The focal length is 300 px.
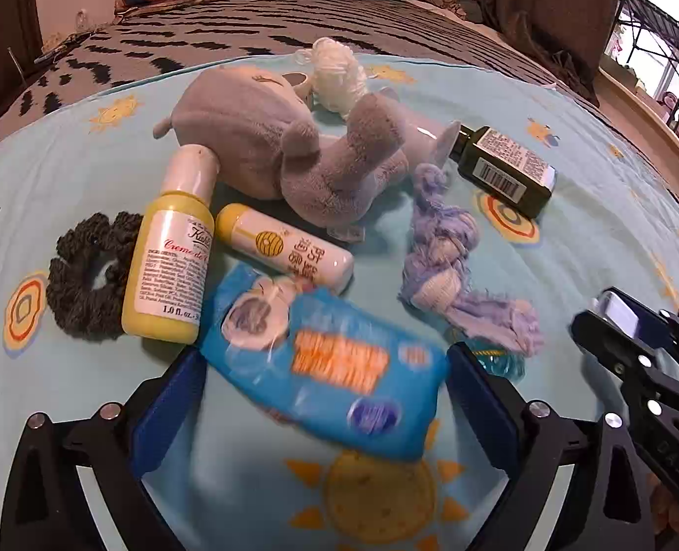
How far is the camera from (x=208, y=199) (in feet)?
0.362

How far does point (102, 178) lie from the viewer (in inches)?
6.00

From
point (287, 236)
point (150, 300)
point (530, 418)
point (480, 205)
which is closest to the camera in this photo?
point (530, 418)

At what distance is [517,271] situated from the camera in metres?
0.142

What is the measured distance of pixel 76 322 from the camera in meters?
0.089

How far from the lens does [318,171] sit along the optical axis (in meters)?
0.106

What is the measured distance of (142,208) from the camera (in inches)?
5.58

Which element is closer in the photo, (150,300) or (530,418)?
(530,418)

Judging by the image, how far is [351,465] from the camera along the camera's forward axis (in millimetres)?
90

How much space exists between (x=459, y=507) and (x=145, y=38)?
0.889 meters

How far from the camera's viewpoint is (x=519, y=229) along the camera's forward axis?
159 millimetres

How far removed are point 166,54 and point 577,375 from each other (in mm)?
591

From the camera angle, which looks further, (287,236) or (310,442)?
(287,236)

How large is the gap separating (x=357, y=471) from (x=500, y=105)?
1.209 feet

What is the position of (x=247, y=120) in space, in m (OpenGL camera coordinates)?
(-0.036, 0.061, -0.104)

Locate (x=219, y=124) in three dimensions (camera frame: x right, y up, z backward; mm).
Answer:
(-47, 60, -103)

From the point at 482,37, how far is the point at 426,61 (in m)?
0.788

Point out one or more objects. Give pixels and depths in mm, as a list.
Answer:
- grey plush toy [288, 152]: 106 mm
- blue packet [327, 369]: 94 mm
